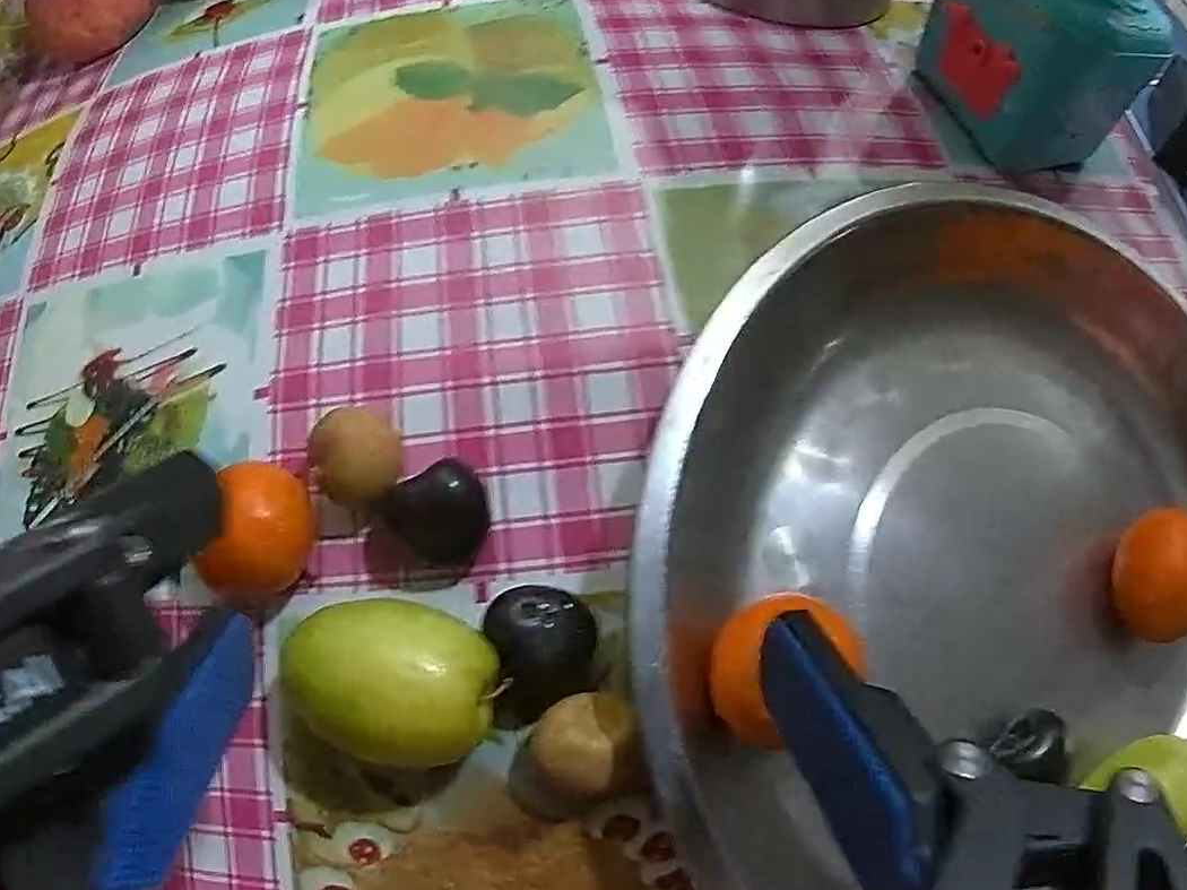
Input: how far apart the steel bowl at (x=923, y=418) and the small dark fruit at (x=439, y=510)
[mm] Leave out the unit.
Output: 143
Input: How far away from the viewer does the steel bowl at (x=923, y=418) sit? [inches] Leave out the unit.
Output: 7.1
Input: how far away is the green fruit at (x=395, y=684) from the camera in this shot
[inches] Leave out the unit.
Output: 5.5
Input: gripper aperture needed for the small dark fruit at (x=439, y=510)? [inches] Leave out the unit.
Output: 1.0
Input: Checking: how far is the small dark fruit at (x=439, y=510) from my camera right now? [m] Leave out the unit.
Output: 0.168
